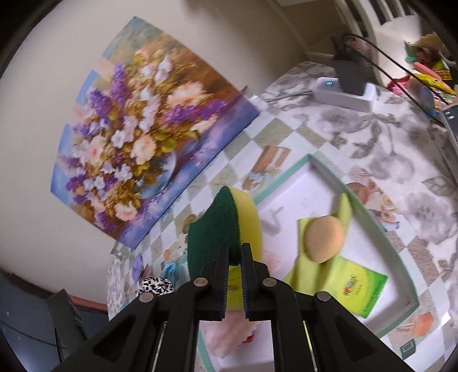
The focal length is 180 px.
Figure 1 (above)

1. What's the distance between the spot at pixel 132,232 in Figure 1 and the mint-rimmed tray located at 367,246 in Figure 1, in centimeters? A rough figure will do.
59 cm
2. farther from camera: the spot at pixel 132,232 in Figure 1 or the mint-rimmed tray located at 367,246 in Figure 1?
the spot at pixel 132,232 in Figure 1
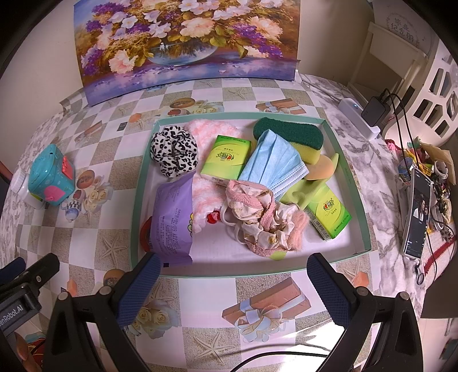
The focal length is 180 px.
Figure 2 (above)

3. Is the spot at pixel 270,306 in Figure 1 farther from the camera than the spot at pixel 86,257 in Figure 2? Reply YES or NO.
NO
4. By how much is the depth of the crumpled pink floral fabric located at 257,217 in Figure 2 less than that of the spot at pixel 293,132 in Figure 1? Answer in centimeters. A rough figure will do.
10 cm
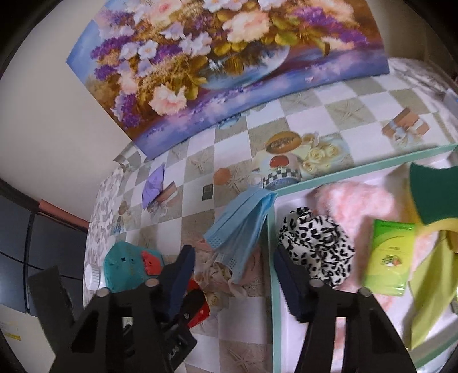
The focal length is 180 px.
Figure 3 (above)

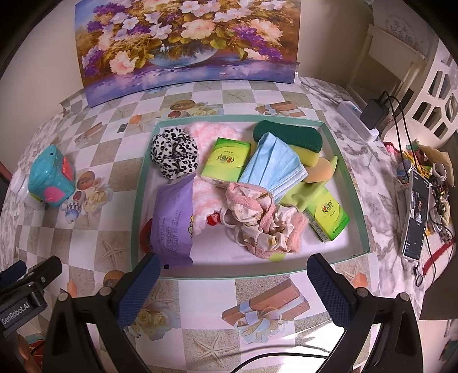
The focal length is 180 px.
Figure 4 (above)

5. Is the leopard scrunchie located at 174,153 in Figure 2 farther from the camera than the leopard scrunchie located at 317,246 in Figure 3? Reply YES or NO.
YES
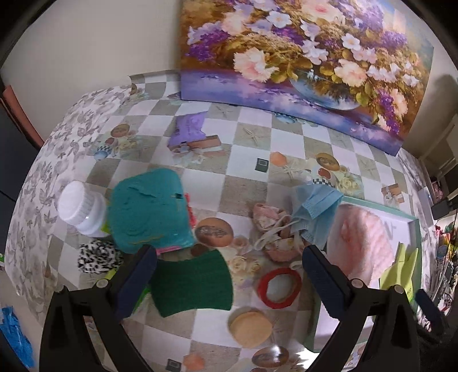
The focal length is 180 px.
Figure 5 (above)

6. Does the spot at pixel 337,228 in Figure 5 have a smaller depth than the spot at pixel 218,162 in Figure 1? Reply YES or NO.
YES
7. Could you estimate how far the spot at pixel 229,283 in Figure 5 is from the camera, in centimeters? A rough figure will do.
18 cm
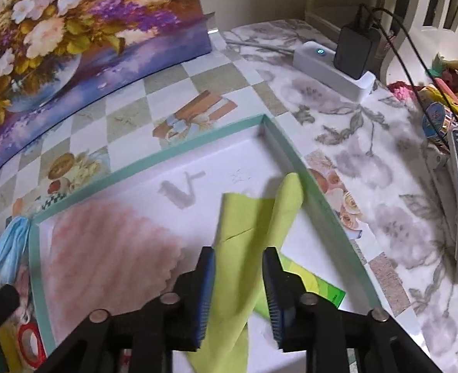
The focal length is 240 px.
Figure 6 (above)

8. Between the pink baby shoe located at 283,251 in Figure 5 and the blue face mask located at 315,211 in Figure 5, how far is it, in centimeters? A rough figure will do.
6 cm
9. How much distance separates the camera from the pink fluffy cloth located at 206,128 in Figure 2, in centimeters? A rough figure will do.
24 cm
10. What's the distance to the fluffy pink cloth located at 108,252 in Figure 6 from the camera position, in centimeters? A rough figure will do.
18 cm
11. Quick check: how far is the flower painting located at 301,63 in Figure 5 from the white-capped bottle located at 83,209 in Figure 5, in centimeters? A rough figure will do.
41 cm
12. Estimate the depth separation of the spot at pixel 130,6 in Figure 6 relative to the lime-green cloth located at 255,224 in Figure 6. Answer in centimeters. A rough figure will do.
5 cm
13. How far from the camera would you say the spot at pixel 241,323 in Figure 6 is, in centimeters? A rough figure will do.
15 cm
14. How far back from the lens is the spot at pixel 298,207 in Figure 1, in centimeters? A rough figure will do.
22 cm
